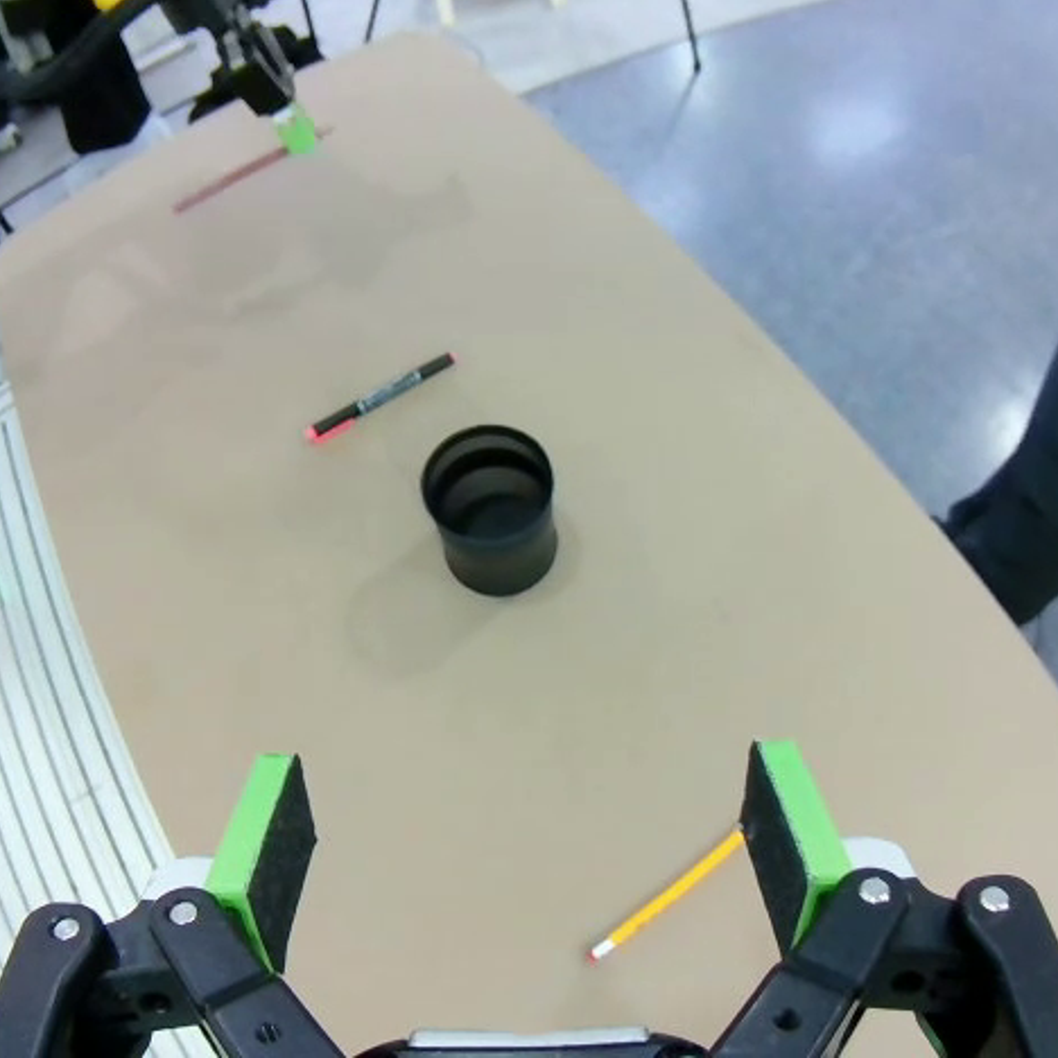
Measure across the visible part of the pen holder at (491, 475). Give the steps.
Real size ≈ 11.8 cm
Edges: (467, 431), (528, 589)
Size in the image = sqrt((528 - 467)^2 + (589 - 431)^2) = 169 px
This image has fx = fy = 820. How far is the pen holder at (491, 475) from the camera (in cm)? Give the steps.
Depth = focal length * real size / size in the image = 820 * 11.8 / 169 = 57.3 cm
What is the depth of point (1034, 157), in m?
2.032
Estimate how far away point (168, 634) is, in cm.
58.4
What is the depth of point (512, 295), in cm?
68.7
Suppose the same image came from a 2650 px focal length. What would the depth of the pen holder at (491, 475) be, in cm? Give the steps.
Depth = focal length * real size / size in the image = 2650 * 11.8 / 169 = 185.0 cm
